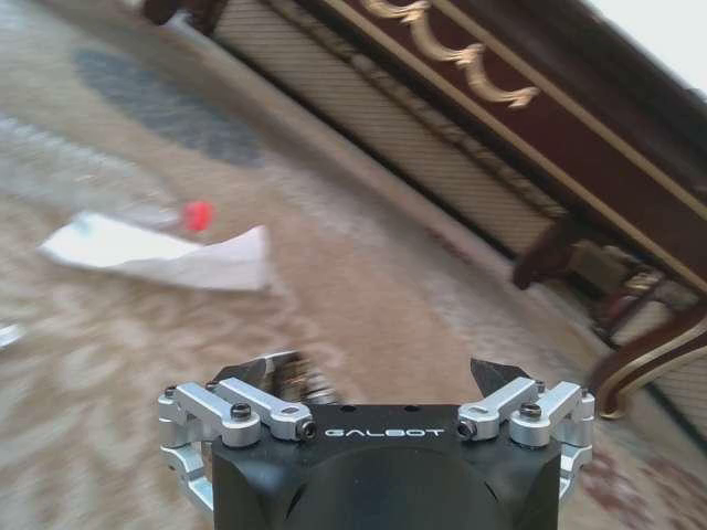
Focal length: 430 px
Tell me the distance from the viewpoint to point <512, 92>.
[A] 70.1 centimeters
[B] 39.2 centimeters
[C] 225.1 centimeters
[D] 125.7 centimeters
A

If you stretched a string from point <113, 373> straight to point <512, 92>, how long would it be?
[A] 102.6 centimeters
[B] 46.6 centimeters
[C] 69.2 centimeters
C

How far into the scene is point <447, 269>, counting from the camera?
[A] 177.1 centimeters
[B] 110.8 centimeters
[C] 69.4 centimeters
B

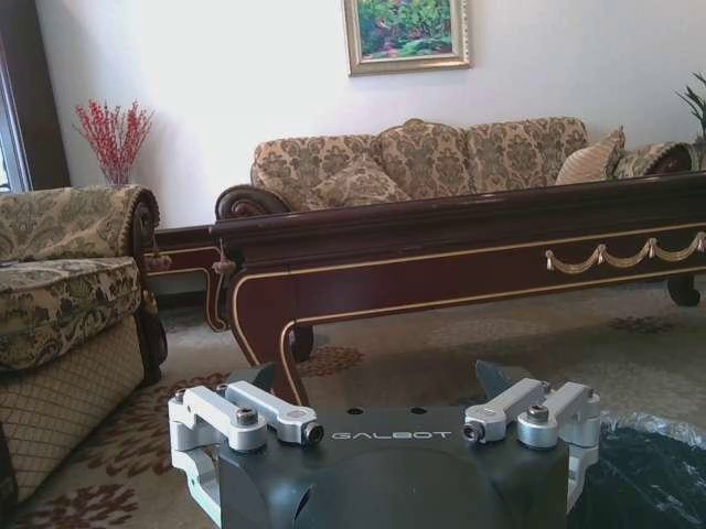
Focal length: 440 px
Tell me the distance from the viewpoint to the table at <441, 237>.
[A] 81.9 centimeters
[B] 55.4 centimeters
A

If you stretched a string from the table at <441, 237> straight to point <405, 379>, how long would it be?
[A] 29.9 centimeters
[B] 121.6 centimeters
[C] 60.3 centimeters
C

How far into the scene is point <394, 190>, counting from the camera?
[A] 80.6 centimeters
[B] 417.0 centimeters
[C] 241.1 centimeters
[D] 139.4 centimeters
C

